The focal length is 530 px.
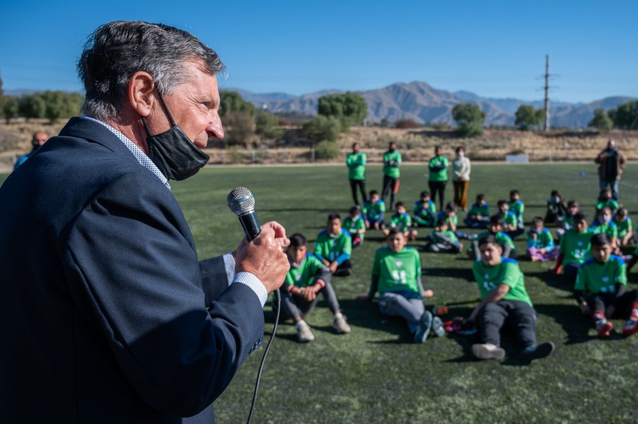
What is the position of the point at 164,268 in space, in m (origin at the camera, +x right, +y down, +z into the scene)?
(-0.30, 0.11, 1.04)

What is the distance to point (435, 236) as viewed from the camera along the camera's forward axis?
9.29m

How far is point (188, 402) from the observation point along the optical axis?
1.04 meters

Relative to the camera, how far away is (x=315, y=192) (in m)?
18.5

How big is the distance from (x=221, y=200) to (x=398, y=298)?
11328 mm

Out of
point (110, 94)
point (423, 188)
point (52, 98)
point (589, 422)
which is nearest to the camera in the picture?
point (110, 94)

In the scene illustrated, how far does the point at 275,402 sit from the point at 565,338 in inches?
118

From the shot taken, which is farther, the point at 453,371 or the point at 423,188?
the point at 423,188

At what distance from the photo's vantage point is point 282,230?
147cm

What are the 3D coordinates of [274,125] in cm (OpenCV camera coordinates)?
(-495, -970, 5934)

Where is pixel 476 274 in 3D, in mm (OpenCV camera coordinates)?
(1798, 714, 5952)

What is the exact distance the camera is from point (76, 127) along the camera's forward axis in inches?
48.3

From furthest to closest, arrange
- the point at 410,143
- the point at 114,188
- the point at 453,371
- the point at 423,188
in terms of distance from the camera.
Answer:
1. the point at 410,143
2. the point at 423,188
3. the point at 453,371
4. the point at 114,188

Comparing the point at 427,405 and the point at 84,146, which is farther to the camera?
the point at 427,405

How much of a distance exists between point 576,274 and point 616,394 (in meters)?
3.27

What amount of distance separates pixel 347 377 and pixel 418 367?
25.3 inches

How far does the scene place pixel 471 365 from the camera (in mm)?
4509

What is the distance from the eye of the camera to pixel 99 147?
1180 mm

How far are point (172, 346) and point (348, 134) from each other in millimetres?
58111

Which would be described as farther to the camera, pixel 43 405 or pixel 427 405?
pixel 427 405

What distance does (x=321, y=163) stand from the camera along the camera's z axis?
39.5 meters

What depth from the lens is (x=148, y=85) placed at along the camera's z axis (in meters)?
1.29

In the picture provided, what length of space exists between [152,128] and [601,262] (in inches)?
234
